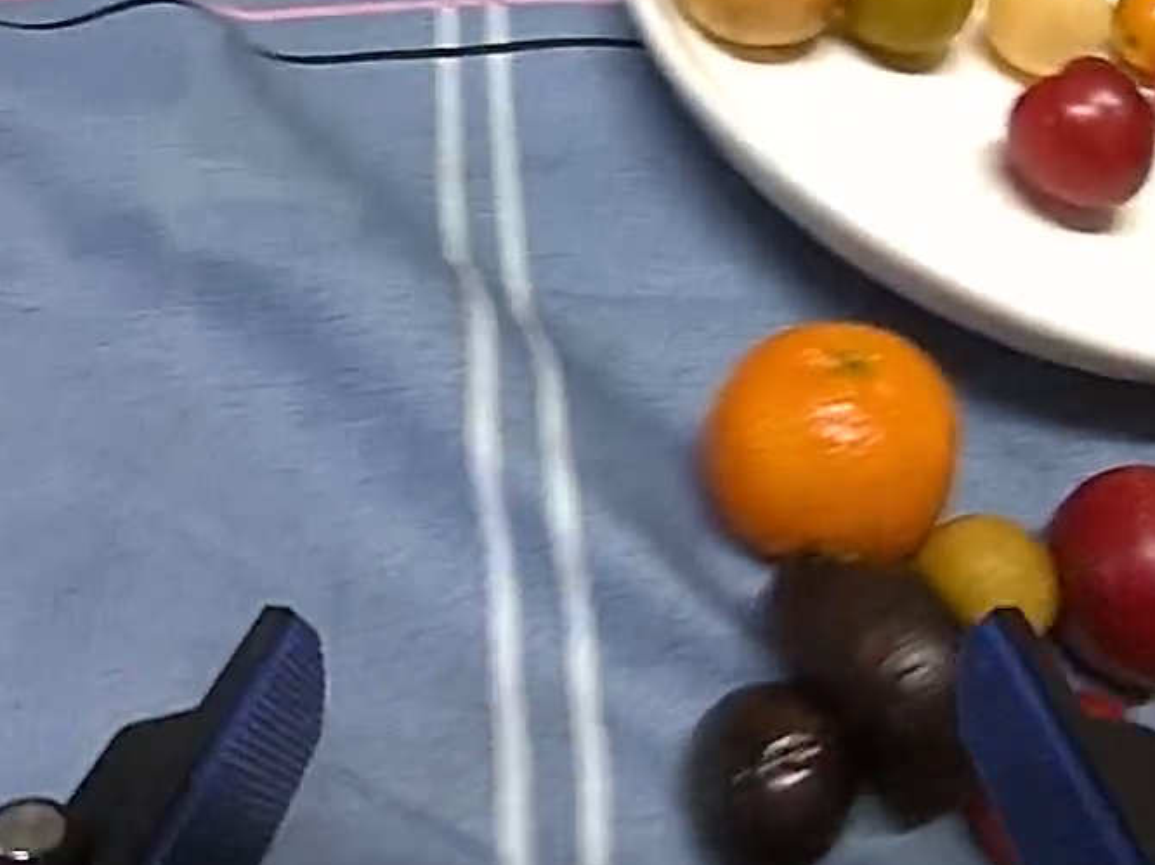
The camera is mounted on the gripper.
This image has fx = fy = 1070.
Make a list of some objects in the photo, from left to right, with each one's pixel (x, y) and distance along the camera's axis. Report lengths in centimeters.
1. orange fruit: [835, 439]; 17.4 cm
2. dark brown fruit: [876, 645]; 14.7 cm
3. small yellow fruit: [980, 565]; 17.5 cm
4. red fruit: [1081, 141]; 24.2 cm

